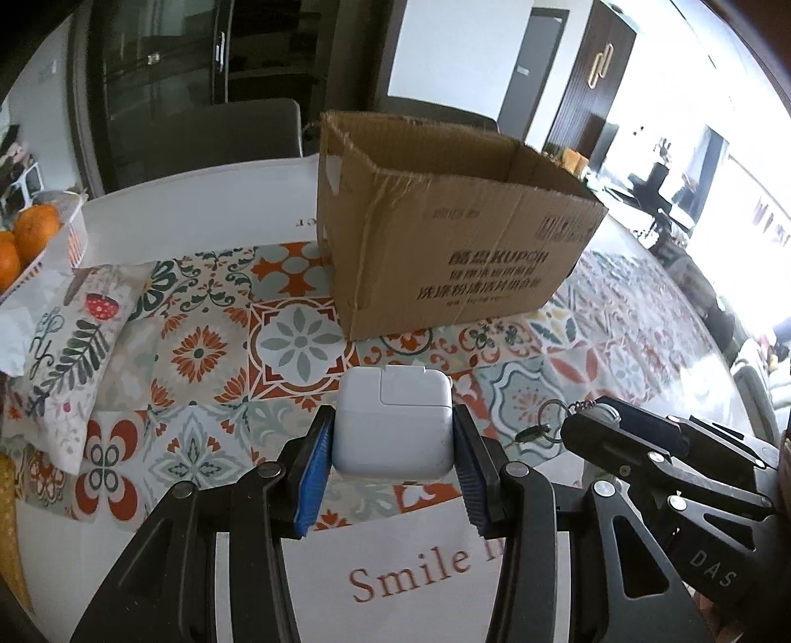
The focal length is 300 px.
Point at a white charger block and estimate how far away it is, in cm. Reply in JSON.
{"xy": [394, 421], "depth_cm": 10.5}
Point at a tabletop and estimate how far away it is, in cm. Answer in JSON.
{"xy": [495, 569], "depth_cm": 16.0}
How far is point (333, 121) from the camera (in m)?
0.218
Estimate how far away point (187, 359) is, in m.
0.217
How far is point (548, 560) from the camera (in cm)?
4.4
